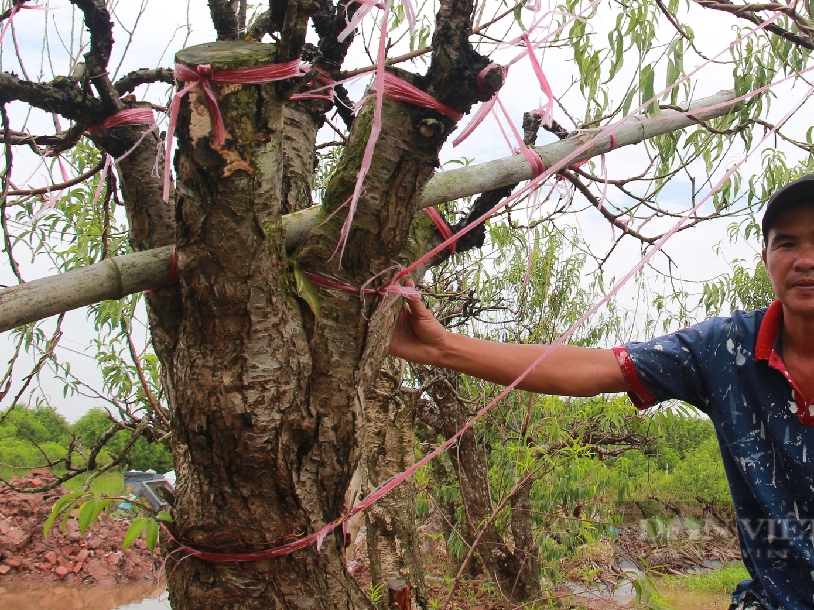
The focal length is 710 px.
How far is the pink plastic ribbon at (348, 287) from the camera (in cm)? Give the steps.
Opposite edges: (307, 278), (420, 293)
Actual size ≈ 20.1 cm
Size in the image = √((420 − 307)² + (293 − 278)²) = 114 px
Depth = focal length × actual size / size in the image = 710 × 20.1 / 114 = 125.2 cm
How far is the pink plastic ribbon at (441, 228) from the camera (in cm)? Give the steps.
Opposite edges: (426, 207), (452, 245)
Actual size ≈ 9.4 cm
Size in the image = √((452 − 426)² + (245 − 207)²) = 46 px
Depth = focal length × actual size / size in the image = 710 × 9.4 / 46 = 145.1 cm
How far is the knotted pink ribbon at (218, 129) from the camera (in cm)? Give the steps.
Opposite edges: (162, 194), (302, 63)
Actual size ≈ 29.0 cm
Size in the image = √((302 − 162)² + (194 − 63)²) = 192 px
Depth = focal length × actual size / size in the image = 710 × 29.0 / 192 = 107.2 cm
